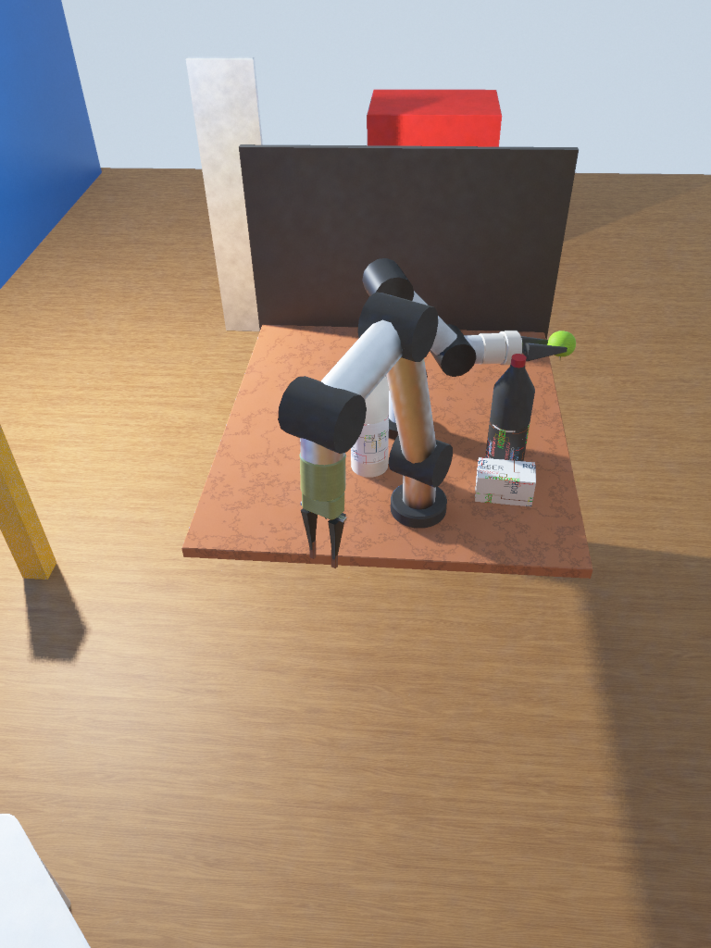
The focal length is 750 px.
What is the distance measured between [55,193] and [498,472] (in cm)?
461.3

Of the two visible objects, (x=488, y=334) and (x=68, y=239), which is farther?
(x=68, y=239)

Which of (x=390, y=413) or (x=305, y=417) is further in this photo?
(x=390, y=413)

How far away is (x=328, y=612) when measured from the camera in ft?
8.34

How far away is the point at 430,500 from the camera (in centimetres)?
160.7

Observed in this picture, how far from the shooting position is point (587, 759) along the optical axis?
212.5cm

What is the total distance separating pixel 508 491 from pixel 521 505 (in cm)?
5.0

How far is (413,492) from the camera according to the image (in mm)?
1586

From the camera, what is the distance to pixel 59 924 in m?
1.41

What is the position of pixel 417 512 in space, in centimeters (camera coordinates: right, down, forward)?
(13.4, 8.3, 160.6)

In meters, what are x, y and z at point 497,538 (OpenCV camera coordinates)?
(0.302, 0.137, 1.592)

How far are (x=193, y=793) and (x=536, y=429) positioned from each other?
1.36 meters

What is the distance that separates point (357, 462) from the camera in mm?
1733

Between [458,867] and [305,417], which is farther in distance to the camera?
[458,867]

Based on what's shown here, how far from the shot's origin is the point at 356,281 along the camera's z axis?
7.160 ft

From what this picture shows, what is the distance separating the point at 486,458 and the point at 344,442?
621 millimetres

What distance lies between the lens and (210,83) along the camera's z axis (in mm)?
3204
